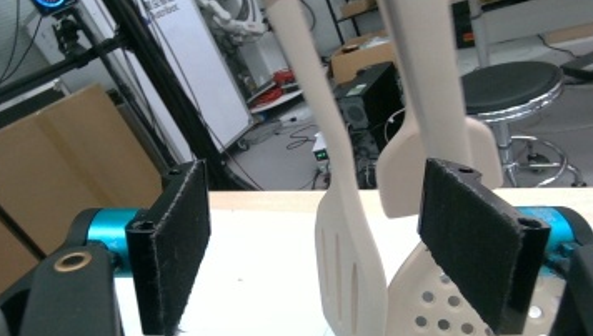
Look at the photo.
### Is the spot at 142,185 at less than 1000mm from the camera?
nope

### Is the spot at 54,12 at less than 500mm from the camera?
nope

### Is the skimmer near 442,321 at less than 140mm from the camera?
nope

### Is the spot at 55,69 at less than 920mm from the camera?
nope

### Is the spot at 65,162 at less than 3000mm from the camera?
yep

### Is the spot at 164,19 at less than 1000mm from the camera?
nope

